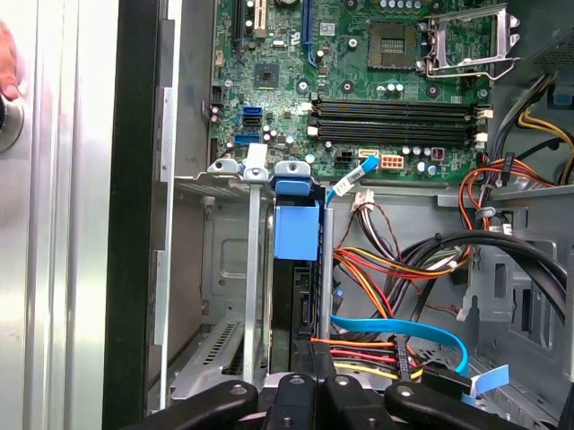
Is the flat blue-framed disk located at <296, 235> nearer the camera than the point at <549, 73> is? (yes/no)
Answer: yes
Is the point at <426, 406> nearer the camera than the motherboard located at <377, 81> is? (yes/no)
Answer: yes
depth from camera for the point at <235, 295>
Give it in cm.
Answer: From the lens, the point at <235, 295> is about 32.7 cm away.
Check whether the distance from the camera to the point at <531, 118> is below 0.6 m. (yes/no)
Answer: yes
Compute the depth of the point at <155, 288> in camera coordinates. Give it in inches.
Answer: The distance from the camera to the point at <155, 288> is 6.4 in.
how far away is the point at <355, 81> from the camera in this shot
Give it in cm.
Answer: The point at <355, 81> has a depth from the camera of 31.0 cm.
